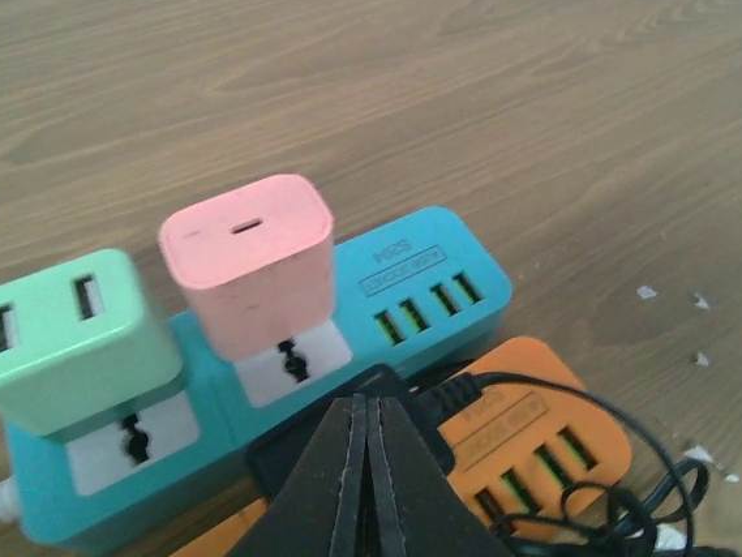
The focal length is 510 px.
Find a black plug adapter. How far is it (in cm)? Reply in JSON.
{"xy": [275, 451], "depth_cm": 9.5}
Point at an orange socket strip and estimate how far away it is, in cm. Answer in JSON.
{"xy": [527, 440], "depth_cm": 14.5}
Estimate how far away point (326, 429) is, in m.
0.077
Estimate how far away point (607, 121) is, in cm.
27.1
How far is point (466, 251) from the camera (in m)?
0.182
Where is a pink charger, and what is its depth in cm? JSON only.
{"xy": [247, 251], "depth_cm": 12.7}
